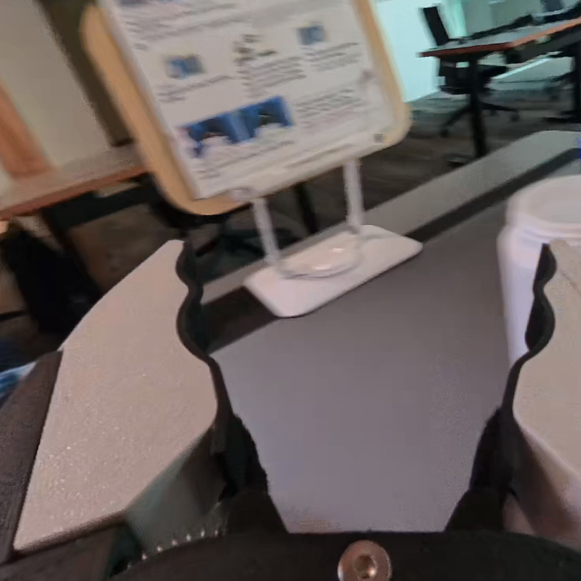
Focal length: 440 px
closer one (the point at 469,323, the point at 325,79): the point at 469,323
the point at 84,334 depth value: 9.8cm
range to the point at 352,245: 66.2cm
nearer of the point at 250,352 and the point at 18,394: the point at 18,394
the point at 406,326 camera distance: 46.9cm
